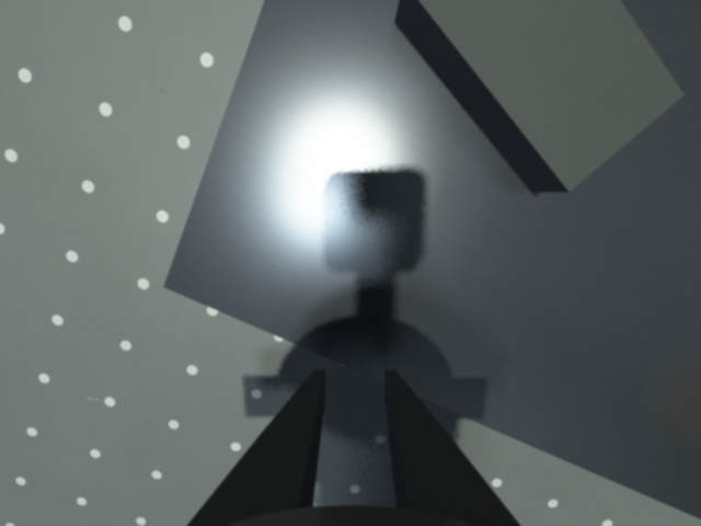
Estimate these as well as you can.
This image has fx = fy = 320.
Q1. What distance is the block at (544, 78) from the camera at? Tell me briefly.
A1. About 8 cm from the camera.

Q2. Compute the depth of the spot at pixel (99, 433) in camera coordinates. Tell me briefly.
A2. Depth: 13 cm.

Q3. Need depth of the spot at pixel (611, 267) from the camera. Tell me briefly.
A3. Approximately 12 cm.

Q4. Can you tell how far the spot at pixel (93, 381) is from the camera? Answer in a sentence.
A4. I'd estimate 13 cm.

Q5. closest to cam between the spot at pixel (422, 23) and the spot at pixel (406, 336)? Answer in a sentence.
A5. The closer one is the spot at pixel (422, 23).

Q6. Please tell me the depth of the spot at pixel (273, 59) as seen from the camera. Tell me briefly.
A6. Somewhere near 10 cm.

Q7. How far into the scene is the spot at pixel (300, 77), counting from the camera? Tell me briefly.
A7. Somewhere near 10 cm.

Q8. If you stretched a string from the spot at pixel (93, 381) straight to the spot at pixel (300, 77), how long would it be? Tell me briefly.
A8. Roughly 14 cm.

